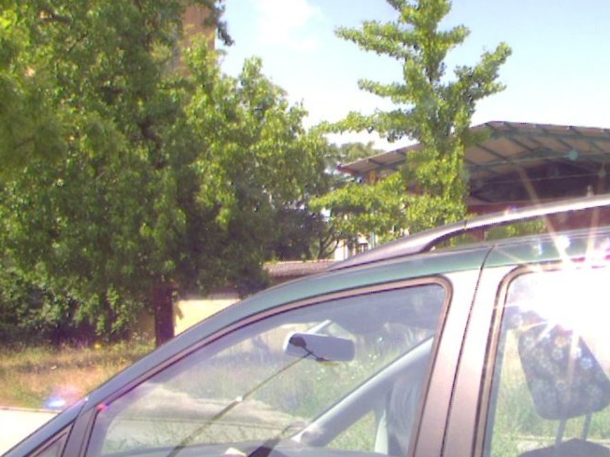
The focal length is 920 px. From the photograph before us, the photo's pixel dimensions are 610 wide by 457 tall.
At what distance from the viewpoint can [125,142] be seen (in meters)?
9.27

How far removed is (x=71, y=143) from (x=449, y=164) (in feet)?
30.2

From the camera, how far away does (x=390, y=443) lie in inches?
132

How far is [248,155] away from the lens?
1827 cm

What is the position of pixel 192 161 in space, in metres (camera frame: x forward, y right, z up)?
(21.69, -2.55, 1.44)

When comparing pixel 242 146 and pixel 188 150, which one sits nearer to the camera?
pixel 242 146

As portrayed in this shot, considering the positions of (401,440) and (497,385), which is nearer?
(497,385)

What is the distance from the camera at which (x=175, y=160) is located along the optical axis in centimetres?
2028

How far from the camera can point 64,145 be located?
28.6 feet

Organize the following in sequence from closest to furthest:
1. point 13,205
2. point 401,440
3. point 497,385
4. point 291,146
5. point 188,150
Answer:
point 497,385, point 401,440, point 291,146, point 13,205, point 188,150

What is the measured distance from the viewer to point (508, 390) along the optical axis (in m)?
1.57

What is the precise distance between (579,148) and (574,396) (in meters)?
47.2

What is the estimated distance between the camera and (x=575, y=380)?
1.57 meters

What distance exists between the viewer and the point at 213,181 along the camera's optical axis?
19.2m

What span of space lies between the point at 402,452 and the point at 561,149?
46.8 metres

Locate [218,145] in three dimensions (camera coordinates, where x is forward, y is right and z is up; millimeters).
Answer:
(17716, -1611, 1473)

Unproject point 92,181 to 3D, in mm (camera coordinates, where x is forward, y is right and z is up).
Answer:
(19779, -4453, 926)

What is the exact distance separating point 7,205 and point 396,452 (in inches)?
736

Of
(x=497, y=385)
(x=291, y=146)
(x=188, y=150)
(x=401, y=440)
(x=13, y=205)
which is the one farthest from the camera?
(x=188, y=150)

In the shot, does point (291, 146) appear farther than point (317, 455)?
Yes

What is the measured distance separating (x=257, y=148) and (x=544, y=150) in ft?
114

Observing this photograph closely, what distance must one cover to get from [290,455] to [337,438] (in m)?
0.19

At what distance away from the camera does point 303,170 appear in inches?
709
